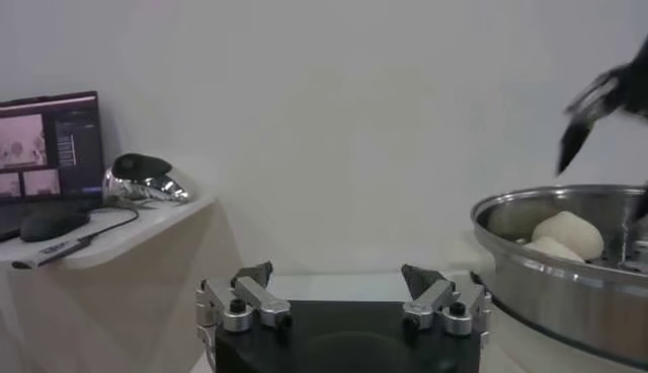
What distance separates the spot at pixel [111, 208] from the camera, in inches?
27.5 in
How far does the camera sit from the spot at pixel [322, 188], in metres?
0.727 m
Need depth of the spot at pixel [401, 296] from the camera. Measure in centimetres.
63.6 cm
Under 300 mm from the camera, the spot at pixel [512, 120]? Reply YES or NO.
NO
